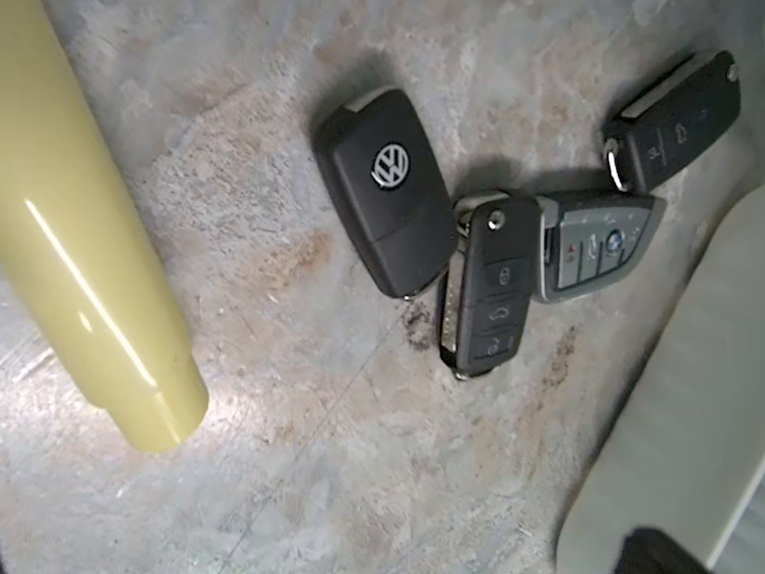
<question>Say how far the car key seen at (657, 136) is from the crest fob seen at (371, 148). Report lengths in centimetres. Round it. Tell me briefly.</question>
<answer>About 13 centimeters apart.</answer>
<question>Give me the depth of the crest fob seen at (371, 148). Report lengths in centimetres. Round it. Tell me briefly.</question>
<answer>Roughly 18 centimeters from the viewpoint.</answer>
<question>depth from camera for the car key seen at (657, 136)
Report lengths in centimetres. Round it. Answer in a sentence.</question>
<answer>The camera is 24 centimeters from the car key seen at (657, 136).</answer>
<question>How wide should I open the fingers to get around the crest fob seen at (371, 148)? Report lengths in centimetres. Round it. Tell me briefly.</question>
<answer>The crest fob seen at (371, 148): about 3 centimeters.</answer>
<question>Can you estimate how long the crest fob seen at (371, 148) is? Report lengths in centimetres. Round it. Tell me briefly.</question>
<answer>About 6 centimeters.</answer>
